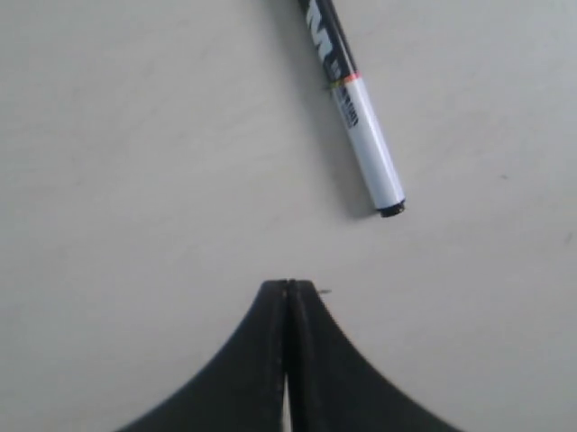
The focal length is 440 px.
For the log: distance between the marker at (353, 112) and point (268, 375)? Roughly is fine. -> 17 cm
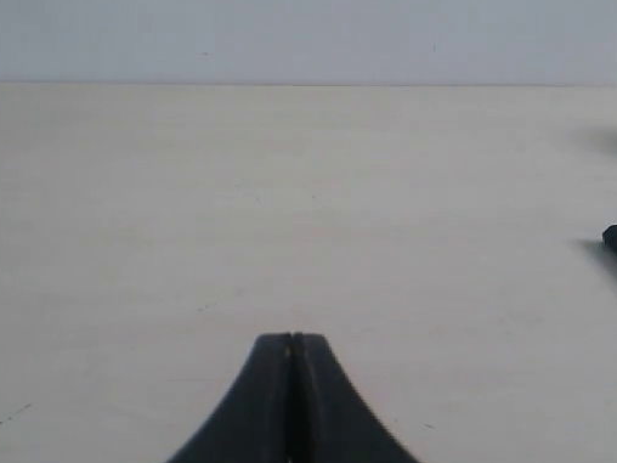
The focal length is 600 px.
For the log: distance between point (372, 82) and point (464, 161)? Roughly is fine. -> 19 cm
